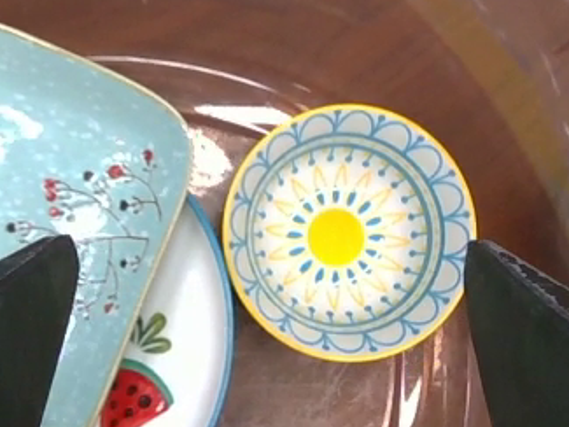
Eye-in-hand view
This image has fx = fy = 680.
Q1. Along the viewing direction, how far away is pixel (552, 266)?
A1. roughly 390 millimetres

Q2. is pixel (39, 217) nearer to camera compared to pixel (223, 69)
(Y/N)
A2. Y

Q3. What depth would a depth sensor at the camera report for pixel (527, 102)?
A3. roughly 307 millimetres

